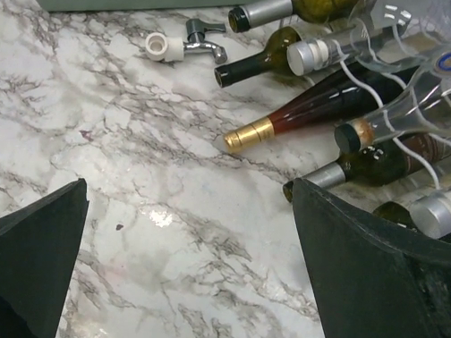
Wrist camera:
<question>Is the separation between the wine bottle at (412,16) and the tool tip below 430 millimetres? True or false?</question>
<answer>true</answer>
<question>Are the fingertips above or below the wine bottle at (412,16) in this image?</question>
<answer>below</answer>
